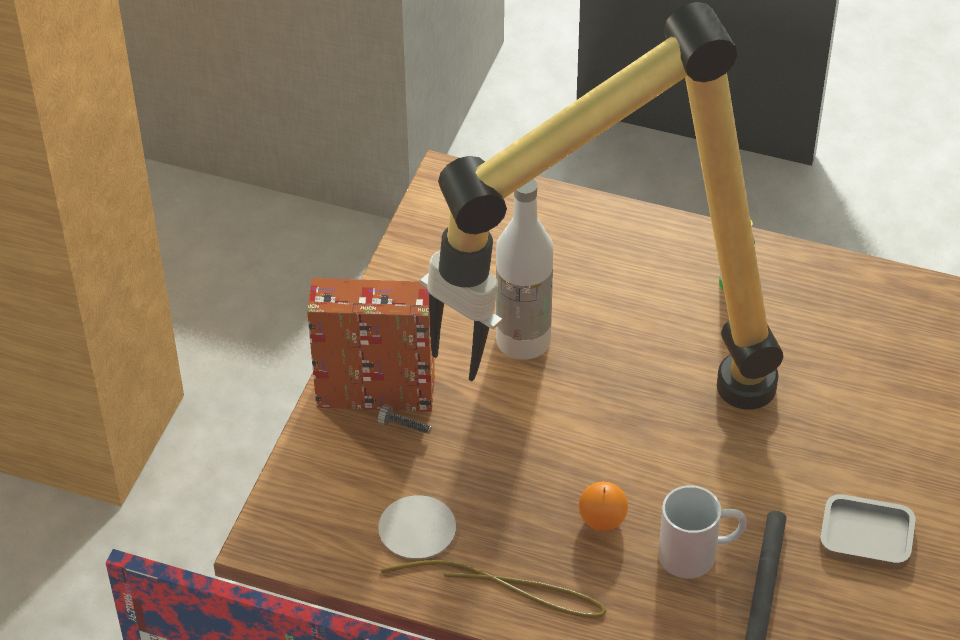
**Question:** Estimate how far the bottle at column 524, row 280 lies from the coaster at column 417, row 527 in the physical scene. (Unit: meters) Number only.
**Answer:** 0.4

**Question:** What's the spatial distance between point column 755, row 596 and the bolt at column 398, row 419 (meters)? Number only.
**Answer:** 0.5

**Question:** camera to the bottle at column 524, row 280 distance pls
(Unit: meters) Number only.
**Answer:** 2.9

**Question:** I'd like the distance from the camera to point column 755, row 596. (Unit: meters) Number only.
**Answer:** 2.7

